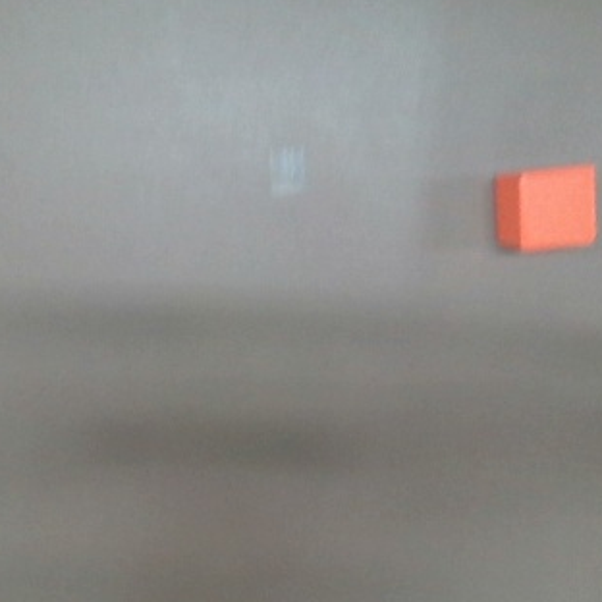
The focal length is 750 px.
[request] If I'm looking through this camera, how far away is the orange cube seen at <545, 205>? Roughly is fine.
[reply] The orange cube seen at <545, 205> sits about 0.49 metres away.
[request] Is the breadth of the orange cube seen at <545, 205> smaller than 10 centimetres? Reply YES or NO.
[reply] YES
